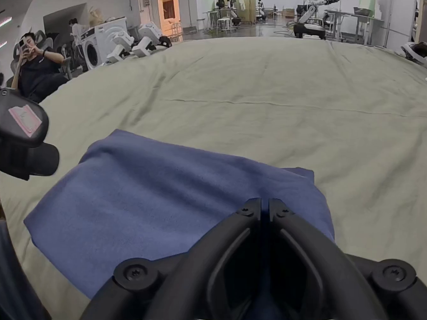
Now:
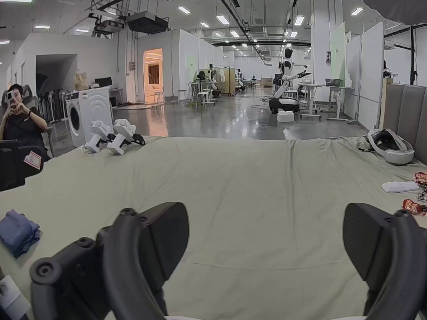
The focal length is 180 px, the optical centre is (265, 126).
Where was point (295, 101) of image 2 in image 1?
[321, 27]
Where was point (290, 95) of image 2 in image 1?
[316, 22]
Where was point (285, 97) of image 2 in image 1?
[311, 23]
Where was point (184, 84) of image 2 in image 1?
[202, 13]
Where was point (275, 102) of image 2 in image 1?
[300, 27]
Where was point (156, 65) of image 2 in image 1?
[170, 0]
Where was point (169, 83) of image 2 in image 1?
[186, 14]
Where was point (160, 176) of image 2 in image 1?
[194, 56]
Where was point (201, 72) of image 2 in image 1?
[220, 0]
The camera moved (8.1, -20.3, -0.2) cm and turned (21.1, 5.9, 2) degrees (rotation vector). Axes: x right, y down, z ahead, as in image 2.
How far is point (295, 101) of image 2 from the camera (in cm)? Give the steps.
Same point in image 1: (321, 27)
Lens distortion: too large to triangulate
Depth by eye ≈ 415.8 cm
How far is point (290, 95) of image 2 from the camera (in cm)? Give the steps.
Same point in image 1: (316, 22)
Lens distortion: too large to triangulate
Depth by eye ≈ 455.4 cm
